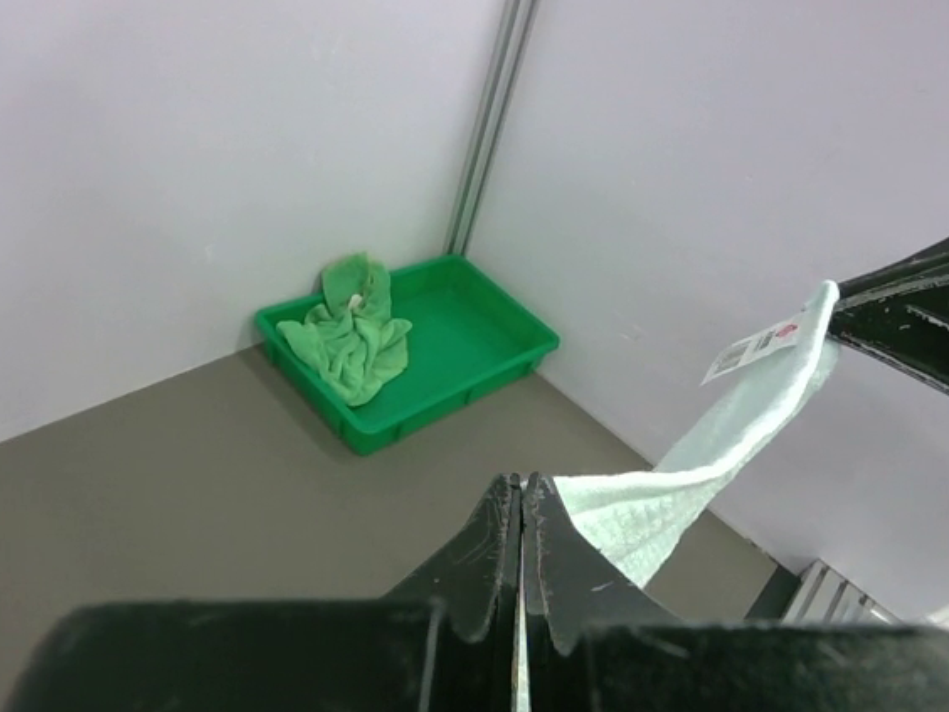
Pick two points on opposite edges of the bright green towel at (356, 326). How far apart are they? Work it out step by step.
True size ≈ 15.3 cm
Endpoints: (323, 294), (403, 371)
Apparent size = √((403 - 323)² + (371 - 294)²) = 111 px
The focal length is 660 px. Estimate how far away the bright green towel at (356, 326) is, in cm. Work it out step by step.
Distance = focal length · true size / apparent size = 660 · 15.3 / 111 = 91.0 cm
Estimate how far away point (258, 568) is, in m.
0.677
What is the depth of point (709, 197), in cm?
81.5
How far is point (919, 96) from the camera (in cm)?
64.8
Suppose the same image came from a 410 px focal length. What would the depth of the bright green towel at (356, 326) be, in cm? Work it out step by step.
Distance = focal length · true size / apparent size = 410 · 15.3 / 111 = 56.5 cm
